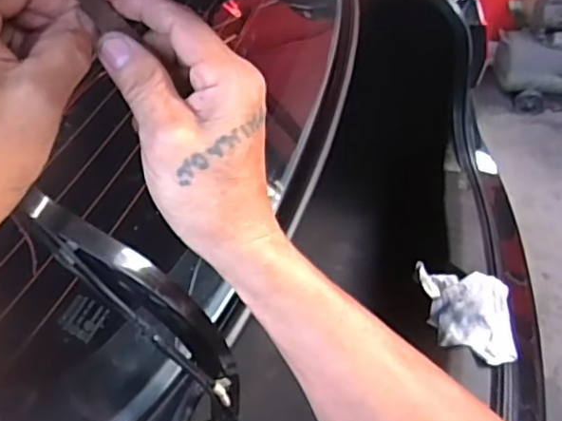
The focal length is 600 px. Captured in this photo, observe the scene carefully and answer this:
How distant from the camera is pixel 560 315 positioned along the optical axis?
186.6 cm

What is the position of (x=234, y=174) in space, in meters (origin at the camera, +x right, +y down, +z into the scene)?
(-0.023, -0.018, 0.301)

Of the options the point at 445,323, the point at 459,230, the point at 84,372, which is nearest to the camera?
the point at 84,372

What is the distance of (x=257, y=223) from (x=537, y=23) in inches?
98.33

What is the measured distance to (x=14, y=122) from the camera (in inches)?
10.04

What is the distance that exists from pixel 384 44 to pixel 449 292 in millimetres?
632

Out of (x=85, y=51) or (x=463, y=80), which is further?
(x=463, y=80)

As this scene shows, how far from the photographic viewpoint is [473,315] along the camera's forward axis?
1039 mm

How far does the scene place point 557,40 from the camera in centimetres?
242.6

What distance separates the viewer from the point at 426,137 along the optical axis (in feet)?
4.59

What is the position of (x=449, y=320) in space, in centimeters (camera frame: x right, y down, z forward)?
(29.9, 19.5, 106.6)

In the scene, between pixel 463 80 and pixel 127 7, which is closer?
pixel 127 7

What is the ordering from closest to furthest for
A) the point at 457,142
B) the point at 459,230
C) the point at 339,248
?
the point at 459,230, the point at 457,142, the point at 339,248

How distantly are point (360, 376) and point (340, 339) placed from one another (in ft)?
0.07

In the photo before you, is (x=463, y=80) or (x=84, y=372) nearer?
(x=84, y=372)

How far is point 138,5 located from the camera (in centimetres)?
30.3

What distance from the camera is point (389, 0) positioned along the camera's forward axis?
135.7 cm

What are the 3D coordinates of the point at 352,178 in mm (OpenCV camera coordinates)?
(186, -84, 1552)

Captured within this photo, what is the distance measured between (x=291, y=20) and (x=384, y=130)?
486 millimetres

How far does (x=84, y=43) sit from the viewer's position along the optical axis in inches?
11.37

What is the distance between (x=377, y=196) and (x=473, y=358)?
1.927ft

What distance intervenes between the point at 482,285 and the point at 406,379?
2.608 feet

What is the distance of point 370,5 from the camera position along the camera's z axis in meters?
1.39
